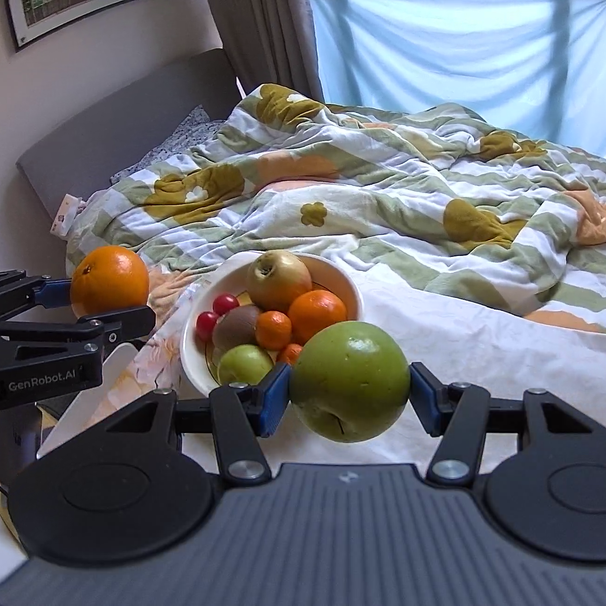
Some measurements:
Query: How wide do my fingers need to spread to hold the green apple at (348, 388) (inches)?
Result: It's about 1.7 inches across.
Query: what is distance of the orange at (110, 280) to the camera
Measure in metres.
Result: It's 0.172 metres away.
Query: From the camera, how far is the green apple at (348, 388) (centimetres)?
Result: 11.6 centimetres.
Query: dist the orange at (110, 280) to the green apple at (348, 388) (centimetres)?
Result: I get 15.6 centimetres.
